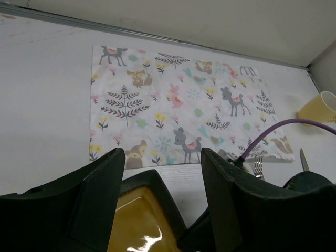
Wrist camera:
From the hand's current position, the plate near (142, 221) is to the left.
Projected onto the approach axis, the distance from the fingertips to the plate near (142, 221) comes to 1.0 inches.
